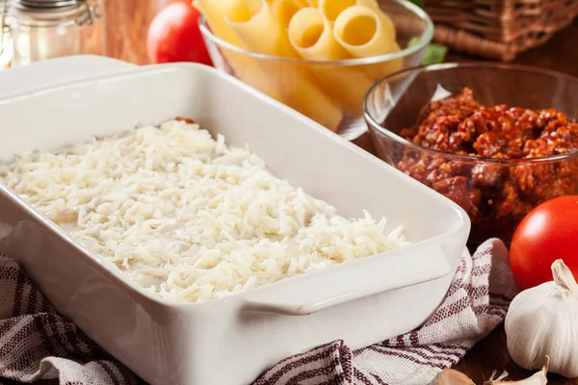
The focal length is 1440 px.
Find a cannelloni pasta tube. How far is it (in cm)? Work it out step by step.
Position in the image: (328, 49)
Opposite edges: (297, 12), (361, 110)
Size in pixels = √((361 - 297)² + (110 - 12)²) = 117 px
Real size ≈ 6.1 cm
Distance = focal length × real size / size in pixels = 1440 × 6.1 / 117 = 75.1 cm
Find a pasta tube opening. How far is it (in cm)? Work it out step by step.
Position in the image: (362, 33)
Opposite edges: (338, 16), (391, 51)
Size in pixels = √((391 - 338)² + (51 - 16)²) = 64 px
Real size ≈ 3.3 cm
Distance = focal length × real size / size in pixels = 1440 × 3.3 / 64 = 74.2 cm
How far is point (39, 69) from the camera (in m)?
0.74
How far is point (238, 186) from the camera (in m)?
0.67
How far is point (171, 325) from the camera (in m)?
0.55
